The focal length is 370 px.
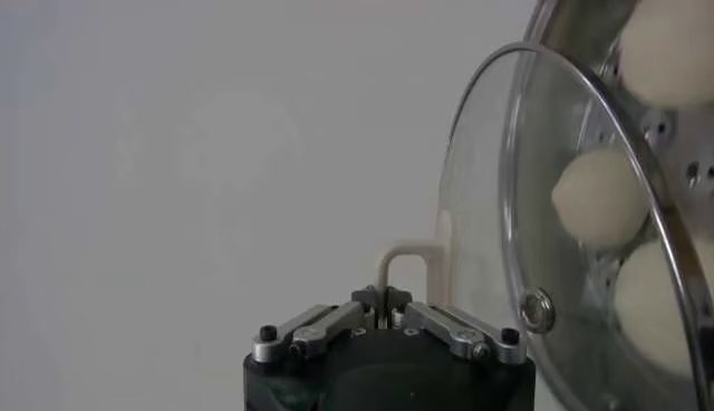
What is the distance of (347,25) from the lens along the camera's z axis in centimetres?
59.7

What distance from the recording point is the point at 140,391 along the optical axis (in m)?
0.57

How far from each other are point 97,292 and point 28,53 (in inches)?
15.63

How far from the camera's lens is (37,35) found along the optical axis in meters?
0.58

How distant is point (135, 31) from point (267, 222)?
376 millimetres

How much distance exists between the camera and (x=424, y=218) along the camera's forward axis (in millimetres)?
582

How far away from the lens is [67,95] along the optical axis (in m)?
0.58

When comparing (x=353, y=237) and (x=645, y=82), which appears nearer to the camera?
(x=645, y=82)

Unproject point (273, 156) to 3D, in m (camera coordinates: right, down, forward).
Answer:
(-0.135, -0.079, 0.582)

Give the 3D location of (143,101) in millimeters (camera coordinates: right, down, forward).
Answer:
(-345, -169, 582)

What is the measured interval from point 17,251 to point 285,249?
0.43m

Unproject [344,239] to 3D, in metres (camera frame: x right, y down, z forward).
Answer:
(-0.023, 0.051, 0.576)

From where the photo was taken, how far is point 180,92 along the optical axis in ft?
1.91

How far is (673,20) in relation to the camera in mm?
183

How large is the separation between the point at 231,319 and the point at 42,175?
37.9 cm

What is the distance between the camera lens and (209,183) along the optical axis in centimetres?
58.0

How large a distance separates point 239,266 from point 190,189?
14.5 cm

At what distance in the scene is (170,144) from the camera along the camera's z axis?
0.58 metres

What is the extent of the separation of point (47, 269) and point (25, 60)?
335mm

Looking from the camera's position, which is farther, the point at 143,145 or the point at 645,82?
the point at 143,145
